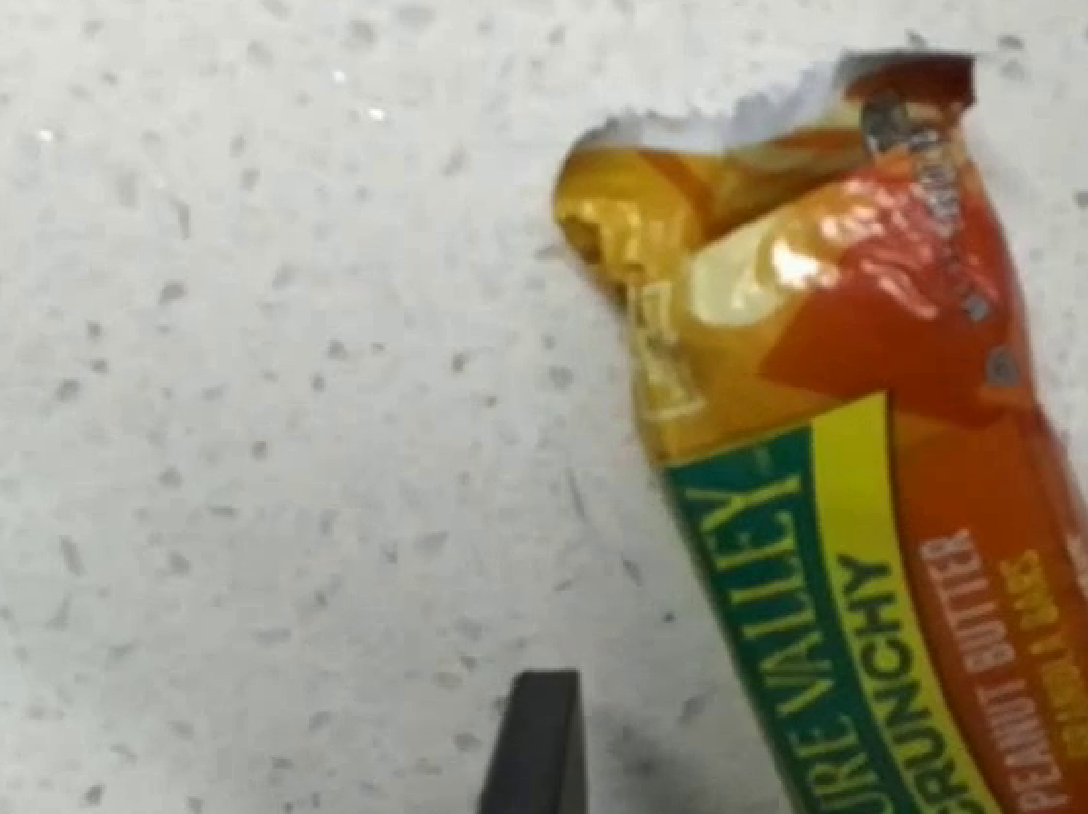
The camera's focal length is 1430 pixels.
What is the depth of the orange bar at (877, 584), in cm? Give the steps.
Real span ≈ 3.9 cm
Opposite edges: (726, 638), (1087, 512)
Apparent span = √((1087 - 726)² + (638 - 512)²) = 382 px
Distance = focal length · real span / apparent span = 1430 · 3.9 / 382 = 14.6 cm
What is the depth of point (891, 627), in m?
0.148
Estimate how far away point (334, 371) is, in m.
0.167
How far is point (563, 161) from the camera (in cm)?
15.7
